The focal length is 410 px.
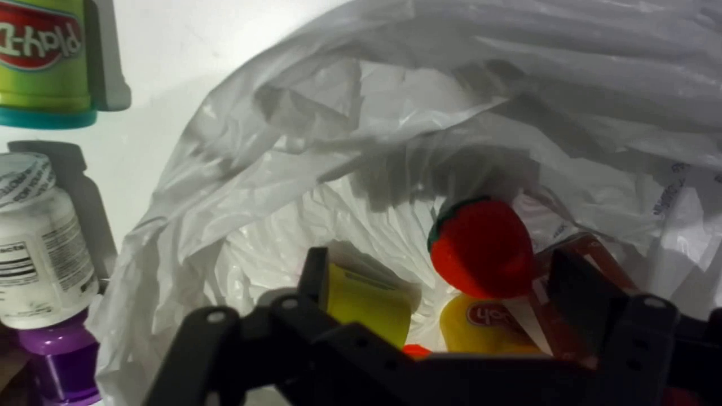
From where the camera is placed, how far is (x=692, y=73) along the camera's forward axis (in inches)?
4.77

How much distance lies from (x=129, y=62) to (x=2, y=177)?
0.248ft

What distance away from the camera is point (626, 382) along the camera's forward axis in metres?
0.078

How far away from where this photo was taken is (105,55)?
19.3 centimetres

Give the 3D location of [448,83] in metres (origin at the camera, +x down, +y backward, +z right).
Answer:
(-0.046, -0.156, 0.032)

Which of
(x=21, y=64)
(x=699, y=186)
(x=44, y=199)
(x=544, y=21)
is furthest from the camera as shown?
(x=44, y=199)

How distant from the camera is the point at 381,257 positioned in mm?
225

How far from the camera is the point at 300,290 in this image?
12.5 centimetres

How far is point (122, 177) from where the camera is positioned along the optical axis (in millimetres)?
223

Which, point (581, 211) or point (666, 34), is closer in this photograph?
point (666, 34)

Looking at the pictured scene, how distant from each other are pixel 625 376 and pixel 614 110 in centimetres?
9.6

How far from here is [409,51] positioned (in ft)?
0.472

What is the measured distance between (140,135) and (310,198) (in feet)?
0.303

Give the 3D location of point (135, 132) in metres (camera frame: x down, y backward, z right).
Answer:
(-0.037, -0.210, -0.116)

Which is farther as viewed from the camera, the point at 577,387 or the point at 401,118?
the point at 401,118

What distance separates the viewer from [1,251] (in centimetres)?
19.1

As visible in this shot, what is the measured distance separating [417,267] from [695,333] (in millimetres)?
130

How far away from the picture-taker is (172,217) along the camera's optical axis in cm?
17.4

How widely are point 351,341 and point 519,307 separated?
13.7 centimetres

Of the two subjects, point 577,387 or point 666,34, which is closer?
point 577,387

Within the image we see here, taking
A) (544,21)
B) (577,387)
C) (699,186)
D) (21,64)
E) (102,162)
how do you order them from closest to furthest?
(577,387), (544,21), (21,64), (699,186), (102,162)

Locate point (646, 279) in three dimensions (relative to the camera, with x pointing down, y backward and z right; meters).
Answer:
(0.037, -0.206, 0.141)

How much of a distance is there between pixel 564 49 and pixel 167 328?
214 millimetres
